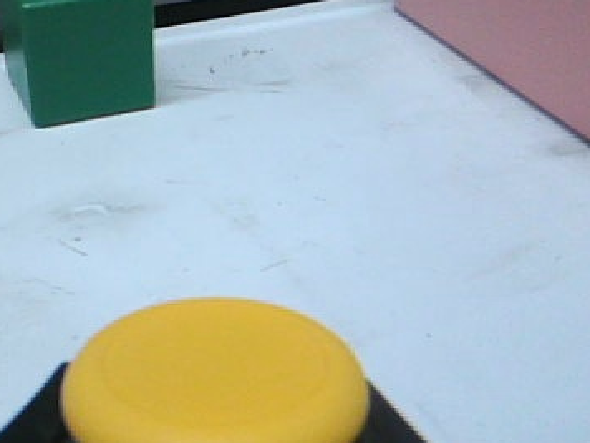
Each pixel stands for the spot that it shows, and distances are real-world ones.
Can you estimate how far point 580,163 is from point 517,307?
87mm.
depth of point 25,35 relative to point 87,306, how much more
50mm.
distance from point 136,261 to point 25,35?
94mm.
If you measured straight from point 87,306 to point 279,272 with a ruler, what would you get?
59mm.
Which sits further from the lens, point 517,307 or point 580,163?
Point 580,163.
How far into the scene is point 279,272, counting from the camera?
250mm.
